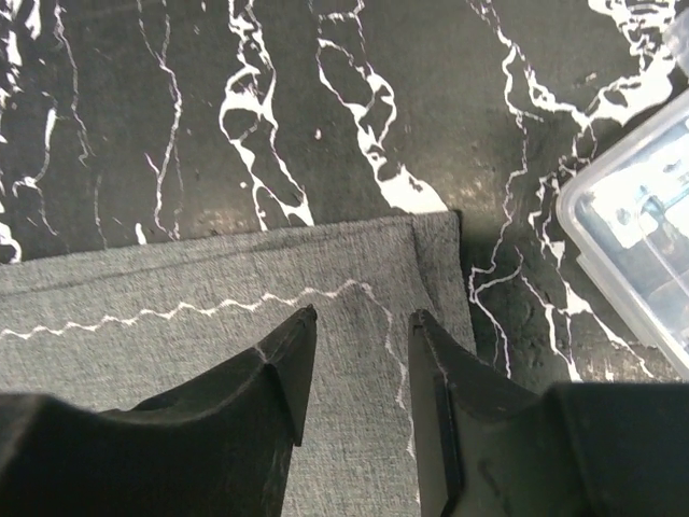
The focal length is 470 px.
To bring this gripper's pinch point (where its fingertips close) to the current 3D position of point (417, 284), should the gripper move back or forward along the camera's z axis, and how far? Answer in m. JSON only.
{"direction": "forward", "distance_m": 0.027}

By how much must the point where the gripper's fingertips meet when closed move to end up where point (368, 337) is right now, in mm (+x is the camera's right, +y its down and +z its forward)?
(5, 13, 38)

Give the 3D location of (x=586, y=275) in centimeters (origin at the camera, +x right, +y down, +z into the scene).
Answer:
(8.4, 0.6, 15.5)

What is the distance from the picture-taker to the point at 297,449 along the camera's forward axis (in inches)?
8.23

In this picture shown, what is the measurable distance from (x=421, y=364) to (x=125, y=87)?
0.602 feet

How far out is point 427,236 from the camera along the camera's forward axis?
0.172 m

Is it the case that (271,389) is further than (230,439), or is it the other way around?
(271,389)

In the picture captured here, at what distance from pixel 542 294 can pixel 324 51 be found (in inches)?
4.75

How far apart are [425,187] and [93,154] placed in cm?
15.6

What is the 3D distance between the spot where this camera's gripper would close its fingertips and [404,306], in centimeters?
3.6

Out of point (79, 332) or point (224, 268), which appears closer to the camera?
point (224, 268)

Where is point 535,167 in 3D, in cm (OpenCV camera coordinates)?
(6.6, -3.1, 15.6)

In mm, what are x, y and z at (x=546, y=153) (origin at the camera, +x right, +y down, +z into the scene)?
(69, -36, 155)

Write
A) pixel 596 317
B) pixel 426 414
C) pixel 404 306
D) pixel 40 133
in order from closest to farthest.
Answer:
1. pixel 426 414
2. pixel 596 317
3. pixel 404 306
4. pixel 40 133

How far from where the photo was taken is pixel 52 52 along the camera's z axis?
222mm

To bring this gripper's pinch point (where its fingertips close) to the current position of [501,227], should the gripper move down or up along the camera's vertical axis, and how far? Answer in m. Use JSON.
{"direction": "up", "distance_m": 0.030}

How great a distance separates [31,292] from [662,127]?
10.98 inches

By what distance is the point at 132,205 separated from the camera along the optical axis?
220 millimetres

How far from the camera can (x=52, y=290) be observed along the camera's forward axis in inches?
9.46

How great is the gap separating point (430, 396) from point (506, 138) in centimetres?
10.7

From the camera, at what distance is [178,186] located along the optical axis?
0.209 meters

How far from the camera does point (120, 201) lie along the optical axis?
0.222 m

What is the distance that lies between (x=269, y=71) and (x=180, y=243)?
0.084m

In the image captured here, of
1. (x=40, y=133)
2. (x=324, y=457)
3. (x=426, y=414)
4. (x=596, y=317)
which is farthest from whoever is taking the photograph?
(x=40, y=133)

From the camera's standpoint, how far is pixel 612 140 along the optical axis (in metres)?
0.147

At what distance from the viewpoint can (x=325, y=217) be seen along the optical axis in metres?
0.187

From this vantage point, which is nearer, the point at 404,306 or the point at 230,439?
the point at 230,439
